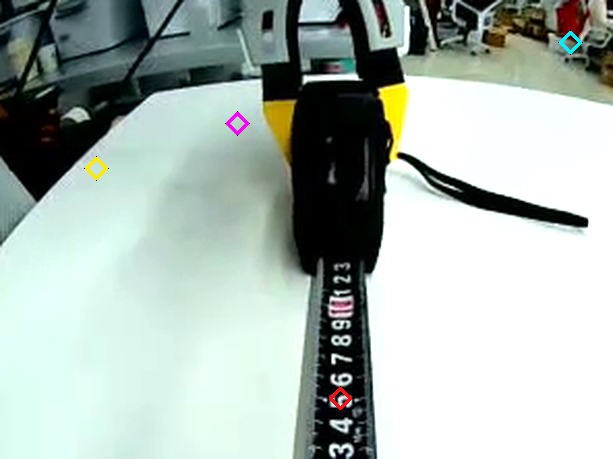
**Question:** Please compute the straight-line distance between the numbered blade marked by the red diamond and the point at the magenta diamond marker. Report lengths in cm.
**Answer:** Just about 32.7 cm.

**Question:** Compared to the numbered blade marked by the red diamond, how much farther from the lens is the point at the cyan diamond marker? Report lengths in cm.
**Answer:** About 380.9 cm.

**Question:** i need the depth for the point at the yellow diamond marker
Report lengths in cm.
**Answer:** I'd estimate 36.9 cm.

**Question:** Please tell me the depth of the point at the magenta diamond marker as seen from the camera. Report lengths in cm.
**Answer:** Roughly 41.7 cm from the viewpoint.

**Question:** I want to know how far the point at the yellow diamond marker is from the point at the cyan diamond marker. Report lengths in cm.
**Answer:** I get 517.7 cm.

